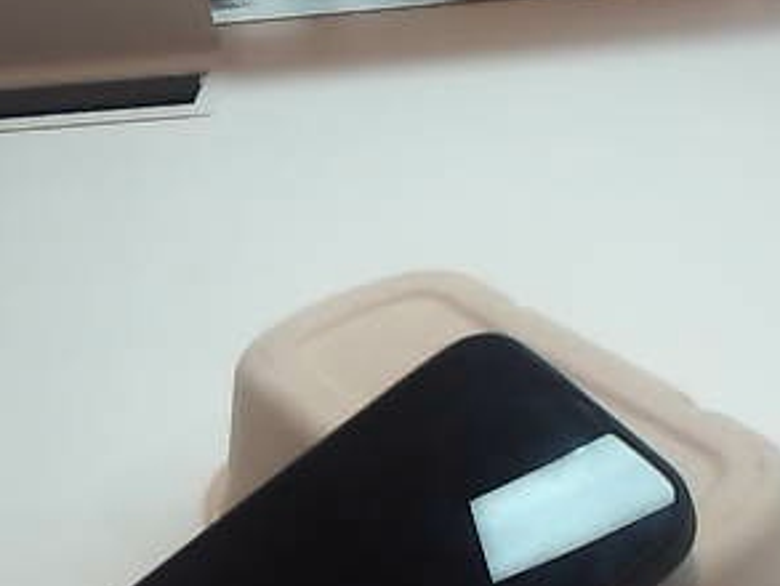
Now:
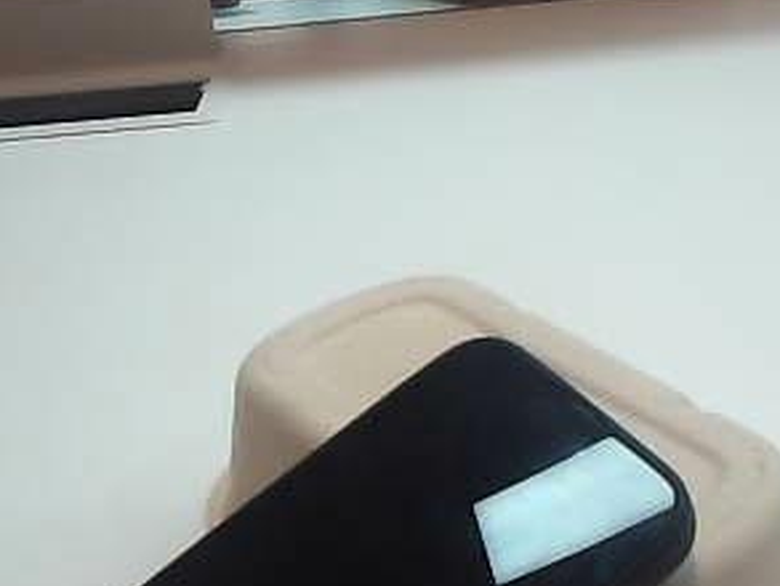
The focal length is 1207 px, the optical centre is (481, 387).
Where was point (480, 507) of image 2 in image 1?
[477, 504]
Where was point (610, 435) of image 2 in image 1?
[610, 432]
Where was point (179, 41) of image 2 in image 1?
[178, 33]
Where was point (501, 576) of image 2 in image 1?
[498, 574]
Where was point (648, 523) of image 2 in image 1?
[647, 521]
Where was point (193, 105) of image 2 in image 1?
[190, 97]
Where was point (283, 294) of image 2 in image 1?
[281, 289]
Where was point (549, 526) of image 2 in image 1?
[548, 523]
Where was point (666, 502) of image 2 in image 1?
[666, 500]
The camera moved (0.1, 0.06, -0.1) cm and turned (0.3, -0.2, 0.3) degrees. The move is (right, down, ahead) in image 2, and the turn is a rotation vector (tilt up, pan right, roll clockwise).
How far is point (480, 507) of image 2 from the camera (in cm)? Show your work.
In image 1: (477, 504)
Lens distortion: small
Corrected for the turn = (477, 504) rotated by (-0.3, 0.2, -0.3) degrees = (482, 510)
Parallax in y = 510 - 507 = 3 px, too small to triangulate
Depth by eye ~ 24.7 cm
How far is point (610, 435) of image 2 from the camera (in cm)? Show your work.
In image 1: (610, 432)
Lens distortion: small
Corrected for the turn = (610, 432) rotated by (-0.3, 0.2, -0.3) degrees = (615, 438)
Parallax in x = 615 - 610 = 5 px, too small to triangulate
Depth by eye ~ 25.1 cm
